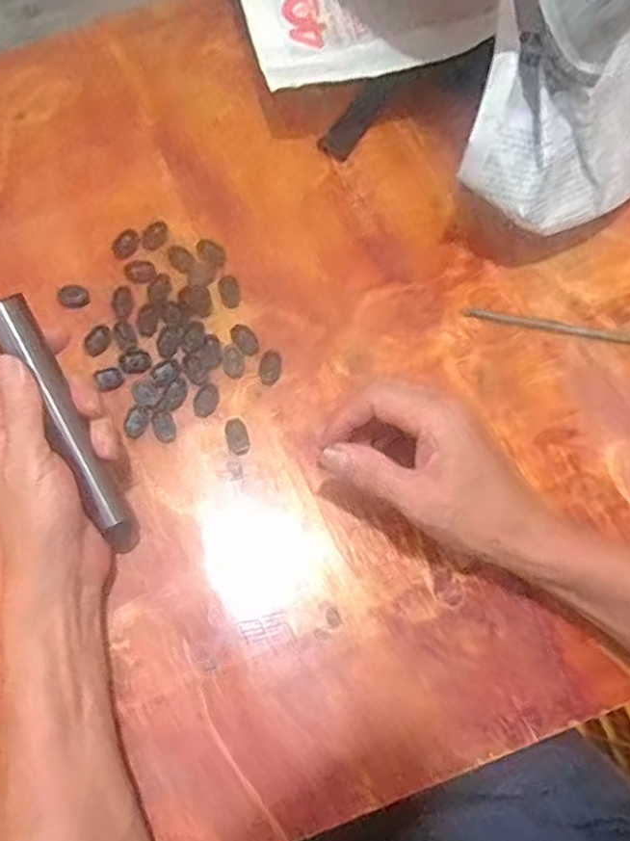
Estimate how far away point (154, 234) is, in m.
0.476
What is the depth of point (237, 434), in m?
0.434
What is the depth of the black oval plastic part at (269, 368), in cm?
45.3
